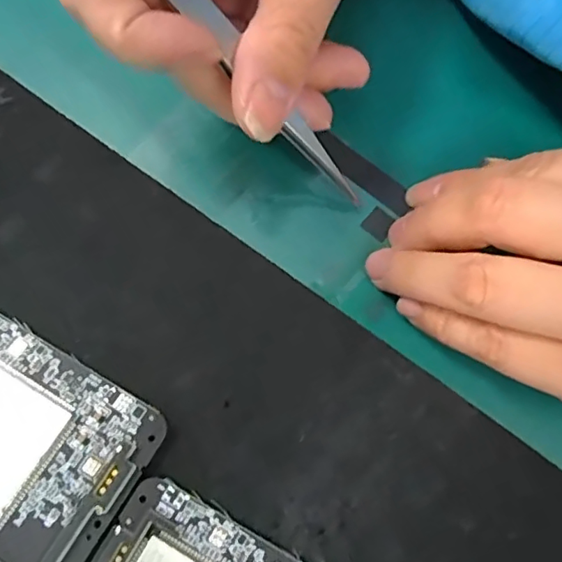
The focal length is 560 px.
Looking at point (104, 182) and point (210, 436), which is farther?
point (104, 182)

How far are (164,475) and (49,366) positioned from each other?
0.044m

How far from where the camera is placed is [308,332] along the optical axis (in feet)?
0.560

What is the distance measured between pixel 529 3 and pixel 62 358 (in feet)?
0.602

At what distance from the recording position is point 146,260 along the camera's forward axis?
174 mm

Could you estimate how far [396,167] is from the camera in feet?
0.681

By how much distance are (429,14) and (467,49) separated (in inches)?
0.83

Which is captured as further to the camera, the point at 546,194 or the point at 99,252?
the point at 99,252

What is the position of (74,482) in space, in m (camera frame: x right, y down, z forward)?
(-0.053, 0.052, 0.145)

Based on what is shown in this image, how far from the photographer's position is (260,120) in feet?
0.517

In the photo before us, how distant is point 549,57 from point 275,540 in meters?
0.170

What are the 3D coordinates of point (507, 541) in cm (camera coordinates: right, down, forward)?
(6.2, 7.1, 15.2)

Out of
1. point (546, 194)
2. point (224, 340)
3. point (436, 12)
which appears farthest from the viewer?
point (436, 12)

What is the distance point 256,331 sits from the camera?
6.70 inches

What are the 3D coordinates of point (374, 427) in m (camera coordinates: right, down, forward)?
(0.027, 0.042, 0.161)

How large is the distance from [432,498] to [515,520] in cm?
2.3

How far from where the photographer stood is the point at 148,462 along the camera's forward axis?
0.149 metres

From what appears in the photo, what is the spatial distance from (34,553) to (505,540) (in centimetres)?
12.3

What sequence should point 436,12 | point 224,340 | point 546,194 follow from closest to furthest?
1. point 546,194
2. point 224,340
3. point 436,12

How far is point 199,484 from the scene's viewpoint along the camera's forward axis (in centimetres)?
15.0

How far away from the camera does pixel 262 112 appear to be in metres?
0.157

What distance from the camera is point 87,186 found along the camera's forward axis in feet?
0.595
